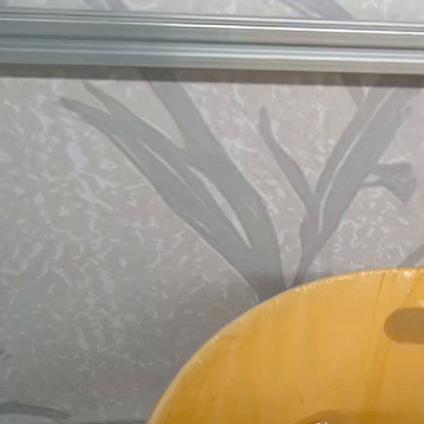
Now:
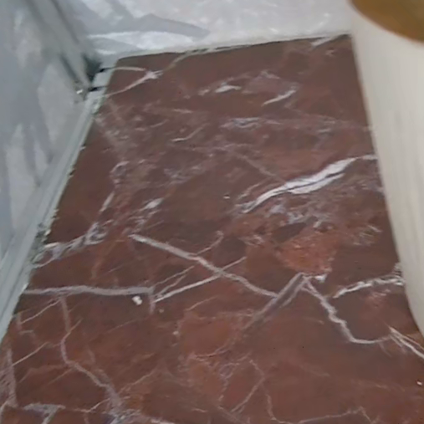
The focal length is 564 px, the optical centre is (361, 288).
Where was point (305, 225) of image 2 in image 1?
out of view
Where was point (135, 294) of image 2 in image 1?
out of view
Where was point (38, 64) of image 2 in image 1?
out of view
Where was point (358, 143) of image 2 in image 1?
out of view
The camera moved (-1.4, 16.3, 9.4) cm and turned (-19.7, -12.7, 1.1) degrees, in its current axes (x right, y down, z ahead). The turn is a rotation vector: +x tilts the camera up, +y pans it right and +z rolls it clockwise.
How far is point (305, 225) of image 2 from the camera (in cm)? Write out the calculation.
In image 1: out of view, so can't triangulate
Depth ~ 43.5 cm
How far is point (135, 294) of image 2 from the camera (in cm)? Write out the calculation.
In image 1: out of view, so can't triangulate
Depth ~ 42.0 cm
